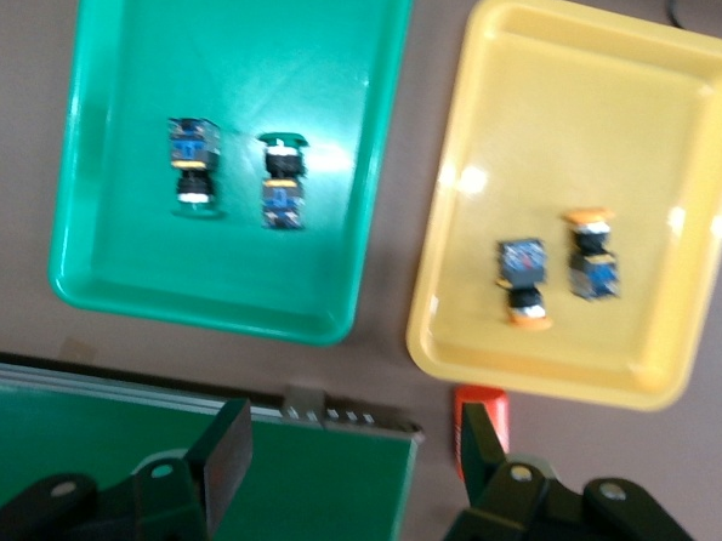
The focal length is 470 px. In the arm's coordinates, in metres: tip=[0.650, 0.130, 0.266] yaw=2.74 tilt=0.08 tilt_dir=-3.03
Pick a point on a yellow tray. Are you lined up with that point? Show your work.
Yellow tray: at (680, 141)
Spot straight below the gripper: (355, 299)
Offset right in the image ≈ 0.303 m
Offset up in the image ≈ 0.138 m
Image right, in the arm's axes = (cos(yaw), sin(yaw)) = (cos(2.74), sin(2.74)) = (-0.920, 0.391)
Image up, in the arm's axes = (-sin(yaw), cos(yaw)) = (-0.391, -0.920)
Move = offset right × image right + offset up × image up = 0.303 × (-0.920, 0.391) + 0.138 × (-0.391, -0.920) = (-0.333, -0.008) m
Goal = tip + move = (0.650, 0.130) + (-0.333, -0.008) = (0.317, 0.122) m
Length of the move = √((-0.333)² + (-0.008)²) = 0.333 m
Lined up (within 0.02 m)? 0.333 ≥ 0.02, so no
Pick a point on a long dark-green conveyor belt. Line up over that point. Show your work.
Long dark-green conveyor belt: at (317, 480)
Spot straight below the gripper: (355, 299)
Offset right in the image ≈ -0.033 m
Offset up in the image ≈ -0.138 m
Image right, in the arm's axes = (cos(yaw), sin(yaw)) = (cos(2.74), sin(2.74)) = (-0.920, 0.391)
Image up, in the arm's axes = (-sin(yaw), cos(yaw)) = (-0.391, -0.920)
Move = offset right × image right + offset up × image up = -0.033 × (-0.920, 0.391) + (-0.138) × (-0.391, -0.920) = (0.084, 0.114) m
Goal = tip + move = (0.650, 0.130) + (0.084, 0.114) = (0.734, 0.244) m
Length of the move = √(0.084² + 0.114²) = 0.142 m
Lined up to begin with (within 0.02 m)? 0.142 ≥ 0.02, so no
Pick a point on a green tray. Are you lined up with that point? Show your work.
Green tray: at (134, 56)
Spot straight below the gripper: (355, 299)
Offset right in the image ≈ -0.181 m
Offset up in the image ≈ 0.208 m
Image right, in the arm's axes = (cos(yaw), sin(yaw)) = (cos(2.74), sin(2.74)) = (-0.920, 0.391)
Image up, in the arm's axes = (-sin(yaw), cos(yaw)) = (-0.391, -0.920)
Move = offset right × image right + offset up × image up = -0.181 × (-0.920, 0.391) + 0.208 × (-0.391, -0.920) = (0.085, -0.262) m
Goal = tip + move = (0.650, 0.130) + (0.085, -0.262) = (0.735, -0.132) m
Length of the move = √(0.085² + (-0.262)²) = 0.275 m
Lined up (within 0.02 m)? 0.275 ≥ 0.02, so no
